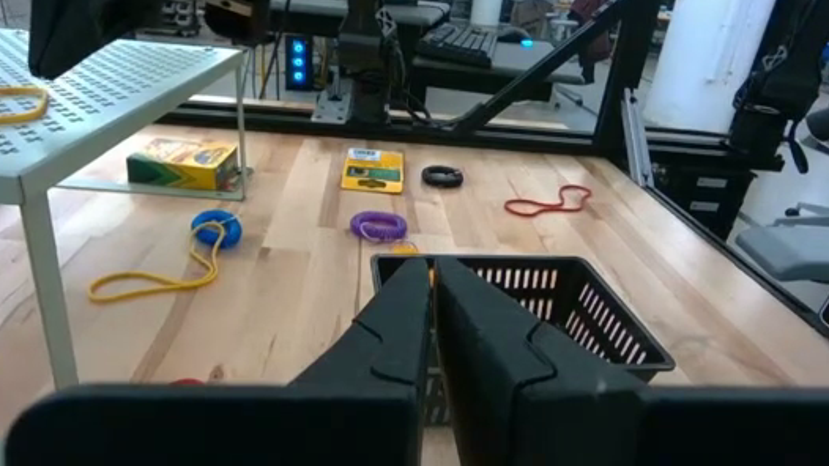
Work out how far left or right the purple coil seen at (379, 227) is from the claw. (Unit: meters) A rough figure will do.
That's 0.02m to the left.
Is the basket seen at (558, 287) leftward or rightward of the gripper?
I'm going with right.
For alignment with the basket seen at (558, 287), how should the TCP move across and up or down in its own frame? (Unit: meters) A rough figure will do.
You'd move 0.12m to the right and 0.14m down.
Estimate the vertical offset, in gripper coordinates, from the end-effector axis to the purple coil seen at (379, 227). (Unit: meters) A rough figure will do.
Shift 0.15m down.
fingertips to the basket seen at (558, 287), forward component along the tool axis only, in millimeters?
It's 229mm.
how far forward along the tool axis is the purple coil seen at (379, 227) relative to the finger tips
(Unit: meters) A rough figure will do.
Looks like 0.36m.
